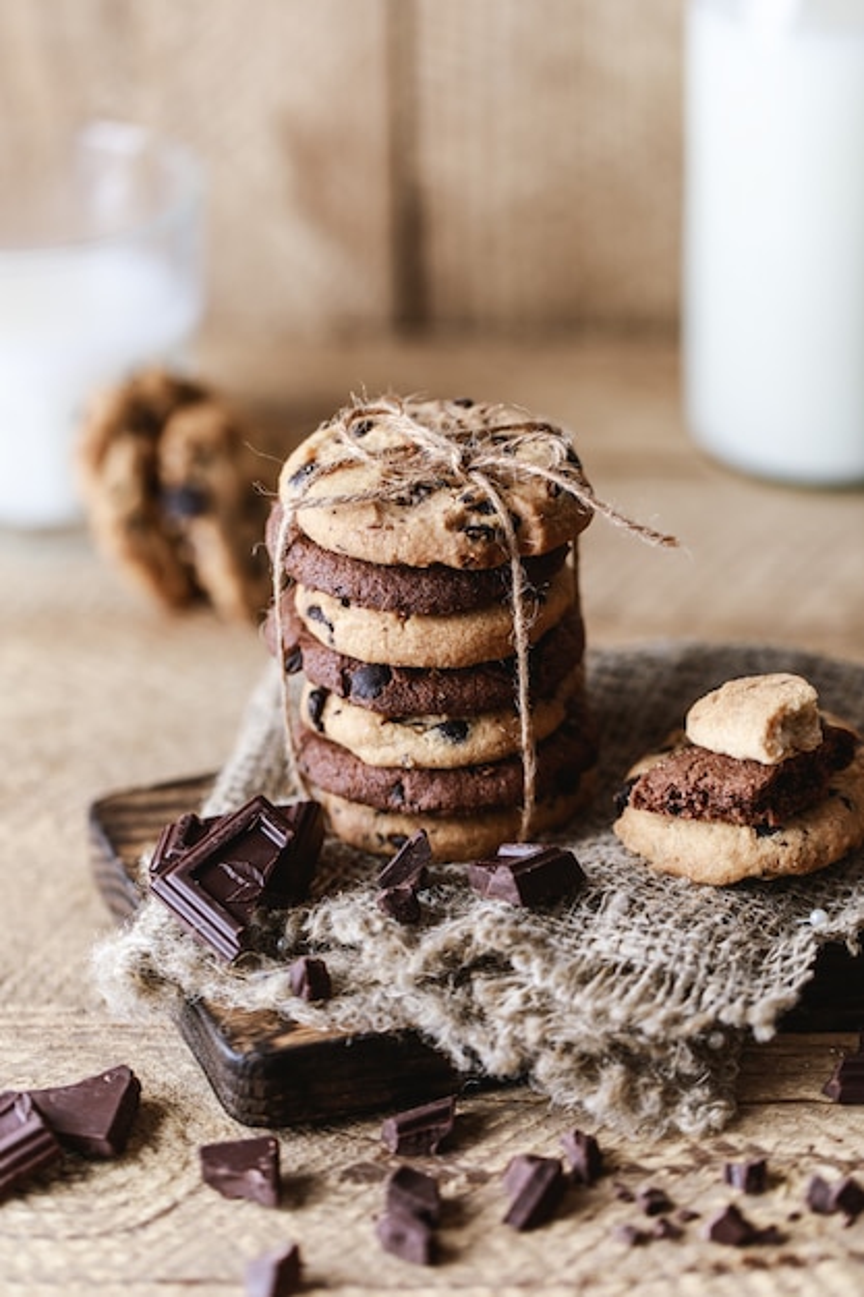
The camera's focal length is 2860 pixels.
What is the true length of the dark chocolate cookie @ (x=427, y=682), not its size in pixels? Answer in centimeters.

around 6.0 centimeters

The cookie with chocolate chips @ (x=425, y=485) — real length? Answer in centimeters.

around 6.1 centimeters

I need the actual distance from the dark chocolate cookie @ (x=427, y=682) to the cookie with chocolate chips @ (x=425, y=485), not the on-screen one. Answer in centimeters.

around 4.0 centimeters

